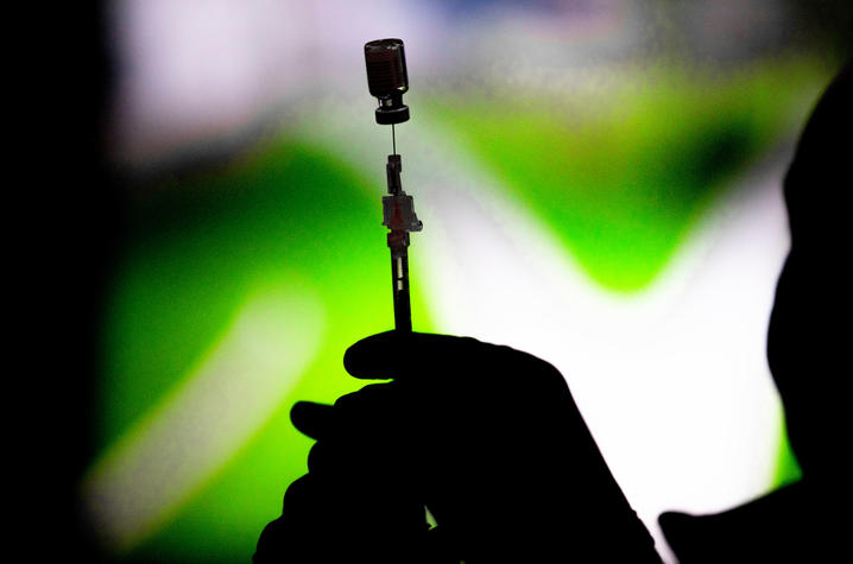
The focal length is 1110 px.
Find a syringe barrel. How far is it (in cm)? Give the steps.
Pixel: (400, 287)
Opposite edges: (390, 234), (404, 331)
Apparent size = √((404 − 390)² + (331 − 234)²) = 98 px
True size ≈ 4.1 cm
Distance = focal length × true size ÷ apparent size = 1110 × 4.1 ÷ 98 = 46.4 cm
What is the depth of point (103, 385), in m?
0.485
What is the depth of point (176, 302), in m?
0.490
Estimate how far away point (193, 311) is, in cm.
49.1
